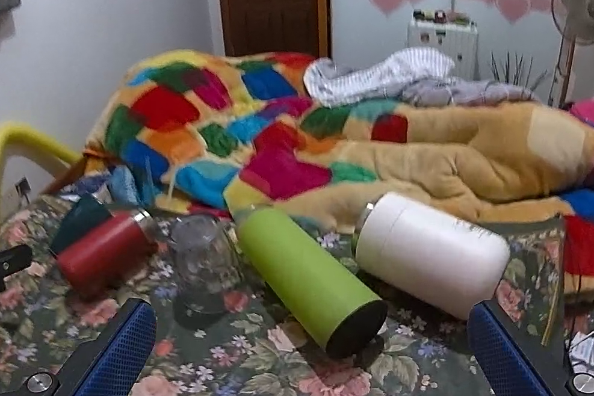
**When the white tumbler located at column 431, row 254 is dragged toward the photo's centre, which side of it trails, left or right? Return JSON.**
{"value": "right"}

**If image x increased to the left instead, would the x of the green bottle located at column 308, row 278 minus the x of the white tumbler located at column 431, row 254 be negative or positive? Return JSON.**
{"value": "positive"}

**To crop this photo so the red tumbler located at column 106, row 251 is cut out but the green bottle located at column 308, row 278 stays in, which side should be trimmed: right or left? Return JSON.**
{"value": "left"}

